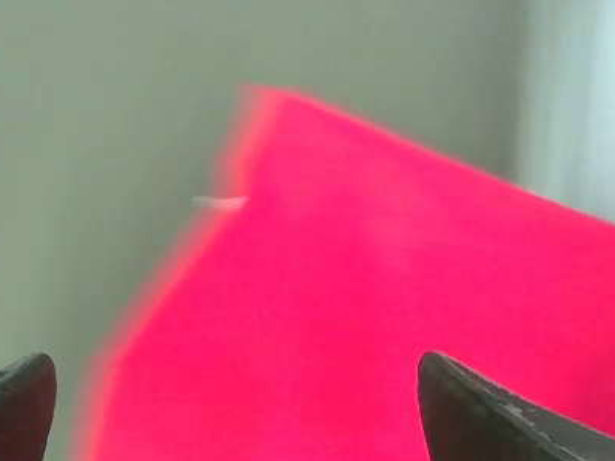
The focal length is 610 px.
Operator: Assess if point x=611, y=417 is at a larger distance from the camera than point x=457, y=17. Write 1 for yes and 0 for no.
Robot: 0
Operator: Find the depth of point x=514, y=151. Measure in cm.
Robot: Looks like 42.1 centimetres.
Operator: Distance of point x=557, y=191 from the lens? Measure in cm.
Robot: It's about 43.8 centimetres away.
